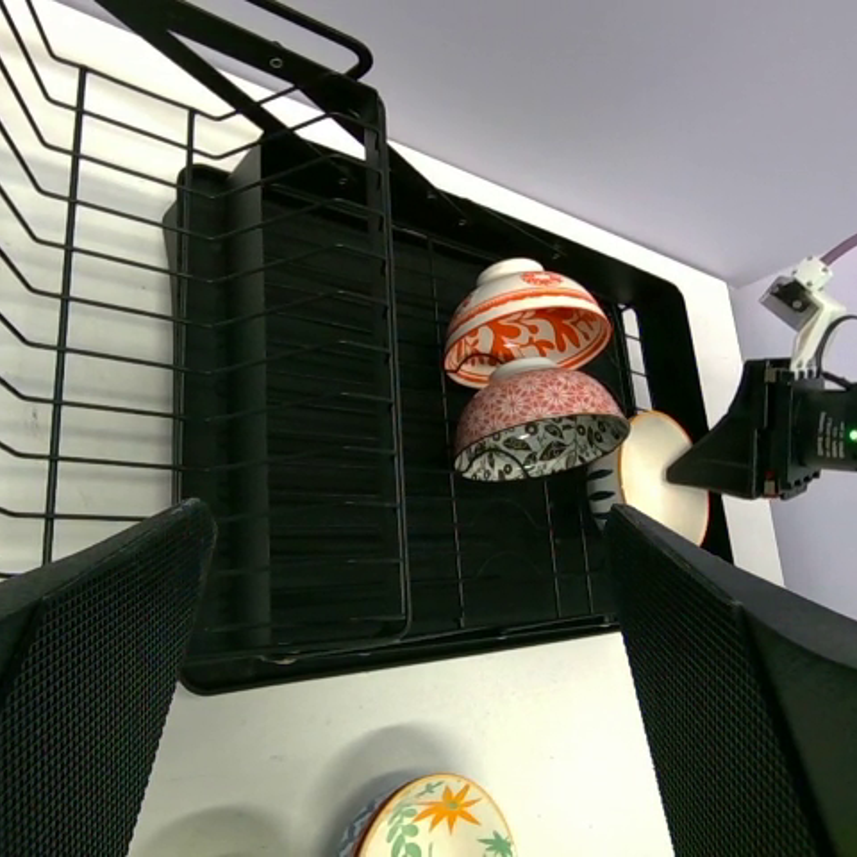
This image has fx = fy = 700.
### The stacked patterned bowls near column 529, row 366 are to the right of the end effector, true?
yes

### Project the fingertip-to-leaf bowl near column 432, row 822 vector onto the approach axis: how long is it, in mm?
5 mm

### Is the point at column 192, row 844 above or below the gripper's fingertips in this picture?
below

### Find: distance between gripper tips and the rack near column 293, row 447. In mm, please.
289 mm

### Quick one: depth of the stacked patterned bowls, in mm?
450 mm

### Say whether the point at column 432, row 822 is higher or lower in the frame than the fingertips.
lower

